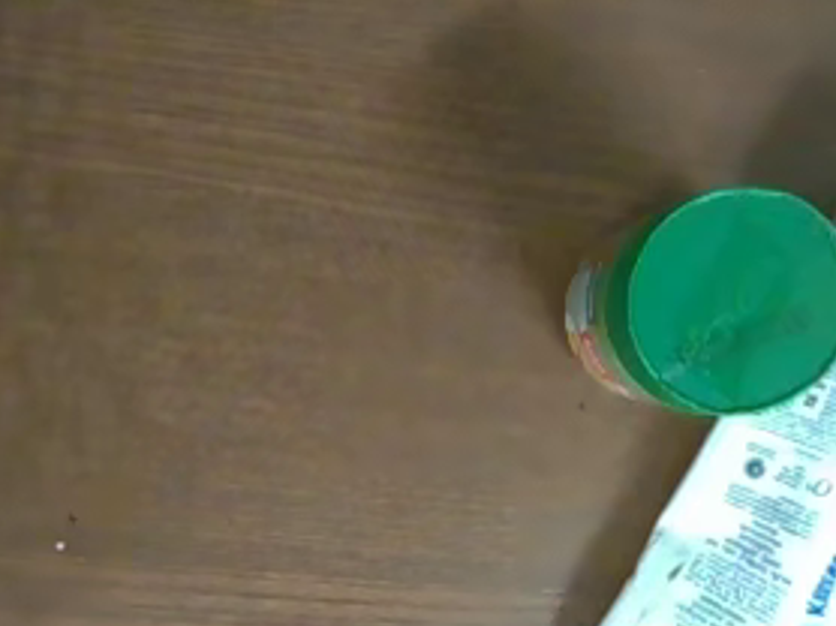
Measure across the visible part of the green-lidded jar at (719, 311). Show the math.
Physical span: about 6.3 cm
Edge pixels: (658, 218), (778, 402)
Span in pixels = sqrt((778 - 658)^2 + (402 - 218)^2) = 220 px
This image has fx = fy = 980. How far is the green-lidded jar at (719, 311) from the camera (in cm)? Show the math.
Depth = focal length * physical span / span in pixels = 980 * 6.3 / 220 = 28.1 cm
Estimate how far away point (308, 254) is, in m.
0.361
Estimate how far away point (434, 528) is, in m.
0.371
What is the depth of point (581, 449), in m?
0.366
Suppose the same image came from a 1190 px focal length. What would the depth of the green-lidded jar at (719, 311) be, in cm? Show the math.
Depth = focal length * physical span / span in pixels = 1190 * 6.3 / 220 = 34.1 cm
